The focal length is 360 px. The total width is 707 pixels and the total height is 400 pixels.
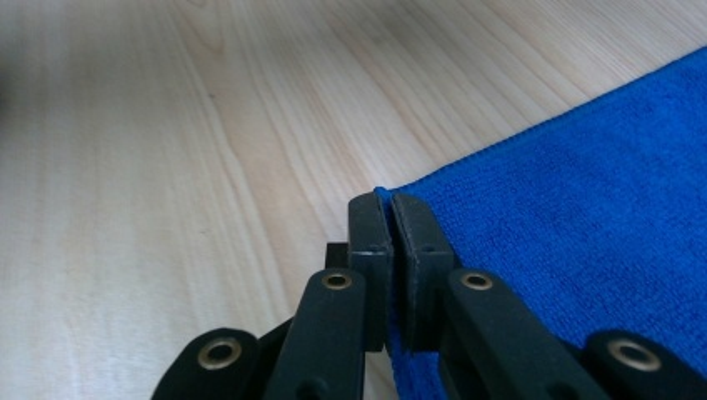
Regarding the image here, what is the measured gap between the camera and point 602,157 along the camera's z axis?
0.398 ft

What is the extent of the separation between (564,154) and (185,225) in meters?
0.134

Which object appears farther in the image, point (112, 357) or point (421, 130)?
point (421, 130)

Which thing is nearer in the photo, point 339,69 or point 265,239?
point 265,239

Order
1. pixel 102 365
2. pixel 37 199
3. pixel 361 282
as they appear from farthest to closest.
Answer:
pixel 37 199 → pixel 102 365 → pixel 361 282

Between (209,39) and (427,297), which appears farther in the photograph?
(209,39)

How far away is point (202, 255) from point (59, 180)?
0.233 ft

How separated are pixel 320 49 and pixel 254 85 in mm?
37

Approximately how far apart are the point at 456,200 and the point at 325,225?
45 mm

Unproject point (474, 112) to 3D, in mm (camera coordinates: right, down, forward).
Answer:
(50, -36, 149)

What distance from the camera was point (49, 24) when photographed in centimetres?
19.0

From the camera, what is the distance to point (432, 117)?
149 mm

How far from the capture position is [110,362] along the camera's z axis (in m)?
0.108

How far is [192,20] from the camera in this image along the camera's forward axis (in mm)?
187

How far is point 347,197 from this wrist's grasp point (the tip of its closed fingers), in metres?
0.024

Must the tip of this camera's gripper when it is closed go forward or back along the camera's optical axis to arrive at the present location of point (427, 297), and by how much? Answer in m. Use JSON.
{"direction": "back", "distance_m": 0.037}

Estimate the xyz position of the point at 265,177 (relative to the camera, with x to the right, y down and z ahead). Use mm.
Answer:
(-33, -8, 138)

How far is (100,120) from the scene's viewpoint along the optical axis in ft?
0.509

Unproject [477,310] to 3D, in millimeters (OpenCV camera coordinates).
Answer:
(21, 19, 61)

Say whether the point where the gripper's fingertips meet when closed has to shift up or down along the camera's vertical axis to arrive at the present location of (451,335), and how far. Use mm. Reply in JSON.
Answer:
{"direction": "down", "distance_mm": 19}

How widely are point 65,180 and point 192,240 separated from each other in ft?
0.203

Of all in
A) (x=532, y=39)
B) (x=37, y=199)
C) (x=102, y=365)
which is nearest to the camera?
(x=102, y=365)

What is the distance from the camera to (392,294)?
0.083 meters

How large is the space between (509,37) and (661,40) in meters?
0.068

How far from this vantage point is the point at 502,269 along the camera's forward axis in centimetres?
9.6

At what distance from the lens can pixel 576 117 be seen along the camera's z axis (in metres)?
0.145

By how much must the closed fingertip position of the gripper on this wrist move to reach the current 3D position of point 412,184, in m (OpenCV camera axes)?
(0.013, -0.012, 0.017)
